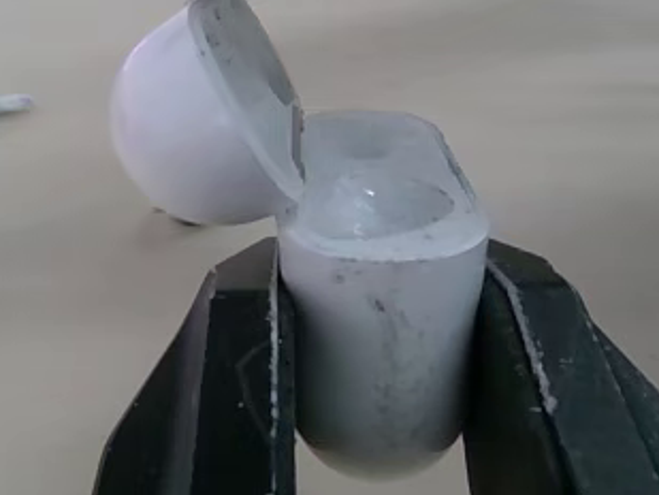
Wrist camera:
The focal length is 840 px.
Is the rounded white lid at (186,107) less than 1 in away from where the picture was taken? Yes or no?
No

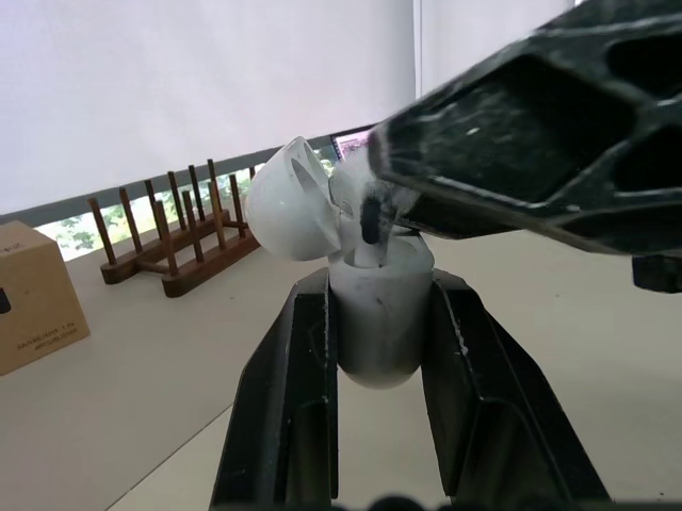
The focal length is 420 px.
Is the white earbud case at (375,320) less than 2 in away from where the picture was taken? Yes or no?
No

